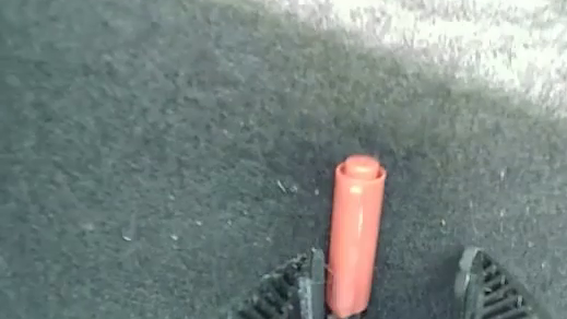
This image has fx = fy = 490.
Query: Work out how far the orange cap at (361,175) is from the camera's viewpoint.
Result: That's 12.1 cm.
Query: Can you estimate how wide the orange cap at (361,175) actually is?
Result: 1.2 cm, roughly.
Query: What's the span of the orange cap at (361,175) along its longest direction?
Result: 4.2 cm or so.
